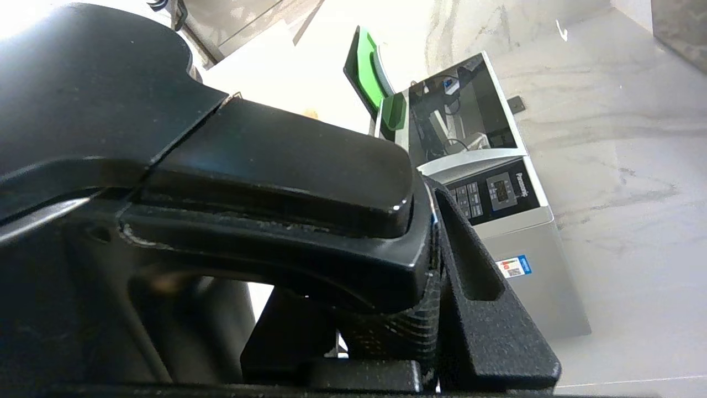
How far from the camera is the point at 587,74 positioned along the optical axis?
1.067m

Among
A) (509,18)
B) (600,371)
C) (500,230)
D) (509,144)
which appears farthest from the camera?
(509,18)

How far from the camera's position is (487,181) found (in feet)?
1.584

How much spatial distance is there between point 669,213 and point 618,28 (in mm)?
772

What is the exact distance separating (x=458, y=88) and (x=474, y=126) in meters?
0.157

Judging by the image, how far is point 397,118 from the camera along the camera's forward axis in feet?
2.523

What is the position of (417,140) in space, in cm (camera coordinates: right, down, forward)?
(11.5, -11.3, 65.9)

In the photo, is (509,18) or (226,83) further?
(509,18)

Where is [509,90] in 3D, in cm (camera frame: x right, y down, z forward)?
(52.9, -38.1, 122.2)

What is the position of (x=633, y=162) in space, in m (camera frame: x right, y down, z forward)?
(0.622, -0.088, 0.793)

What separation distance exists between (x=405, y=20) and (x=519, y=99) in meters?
0.555

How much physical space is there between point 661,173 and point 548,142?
275 mm

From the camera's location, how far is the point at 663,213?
69.0 cm

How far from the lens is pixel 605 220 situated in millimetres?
739

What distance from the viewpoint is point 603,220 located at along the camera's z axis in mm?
742

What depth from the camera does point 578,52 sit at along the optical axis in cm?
116.4

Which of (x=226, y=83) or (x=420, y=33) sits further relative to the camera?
(x=420, y=33)

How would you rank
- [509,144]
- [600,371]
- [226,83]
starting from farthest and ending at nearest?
[600,371], [509,144], [226,83]

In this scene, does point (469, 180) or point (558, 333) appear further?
point (558, 333)

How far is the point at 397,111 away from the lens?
0.787 meters

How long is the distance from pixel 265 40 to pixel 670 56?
45.72 inches

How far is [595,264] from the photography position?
692 millimetres

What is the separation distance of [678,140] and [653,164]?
81 mm
